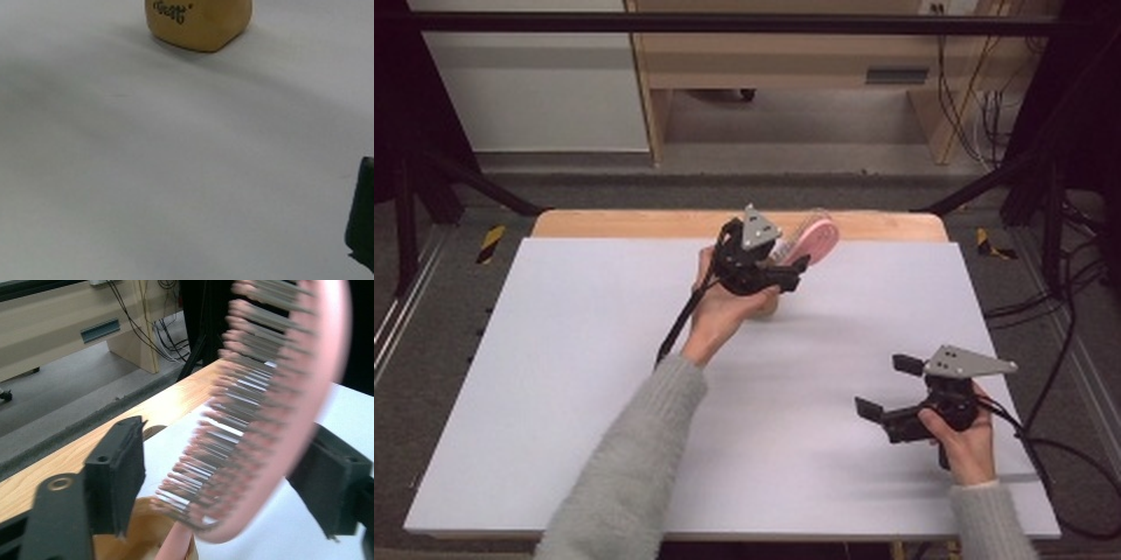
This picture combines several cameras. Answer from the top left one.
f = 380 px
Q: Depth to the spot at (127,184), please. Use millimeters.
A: 209 mm
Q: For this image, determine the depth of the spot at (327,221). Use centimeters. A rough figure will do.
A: 19 cm
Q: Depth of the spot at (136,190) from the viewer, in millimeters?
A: 205 mm
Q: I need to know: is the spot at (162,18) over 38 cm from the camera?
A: no
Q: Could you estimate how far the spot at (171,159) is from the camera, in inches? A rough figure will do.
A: 9 in
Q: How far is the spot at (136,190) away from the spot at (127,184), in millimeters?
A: 7 mm
